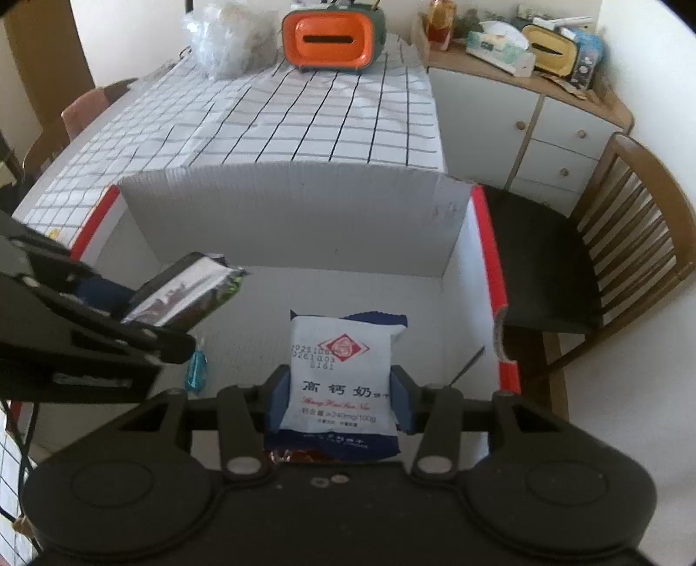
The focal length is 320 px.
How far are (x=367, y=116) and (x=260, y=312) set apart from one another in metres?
0.354

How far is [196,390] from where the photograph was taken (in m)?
0.219

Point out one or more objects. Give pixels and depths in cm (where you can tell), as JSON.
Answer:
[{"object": "wooden chair", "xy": [627, 227]}, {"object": "small teal wrapper", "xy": [198, 370], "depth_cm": 22.6}, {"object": "white-and-blue milk-candy packet", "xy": [342, 374], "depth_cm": 13.9}, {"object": "orange tissue holder", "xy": [332, 37], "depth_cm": 47.7}, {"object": "open cardboard box", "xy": [283, 217], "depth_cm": 23.7}]

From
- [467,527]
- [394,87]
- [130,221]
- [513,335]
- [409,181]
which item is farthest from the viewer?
[513,335]

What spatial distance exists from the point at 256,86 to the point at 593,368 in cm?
108.0

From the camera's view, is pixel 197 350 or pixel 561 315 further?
pixel 561 315

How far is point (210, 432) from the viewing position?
0.692 ft

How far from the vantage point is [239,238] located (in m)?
0.259

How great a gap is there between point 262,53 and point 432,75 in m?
0.379

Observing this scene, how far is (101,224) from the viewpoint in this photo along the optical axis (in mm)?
194

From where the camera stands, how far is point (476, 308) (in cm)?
17.6

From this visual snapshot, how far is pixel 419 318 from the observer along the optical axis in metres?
0.260

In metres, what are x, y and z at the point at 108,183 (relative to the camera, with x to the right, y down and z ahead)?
(-0.358, -0.173, 0.379)

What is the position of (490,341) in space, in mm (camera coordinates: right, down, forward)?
(75, 23, 150)

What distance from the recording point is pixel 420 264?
10.44 inches

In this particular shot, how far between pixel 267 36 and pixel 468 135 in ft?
1.762

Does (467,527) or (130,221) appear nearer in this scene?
(467,527)

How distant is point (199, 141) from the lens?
16.22 inches
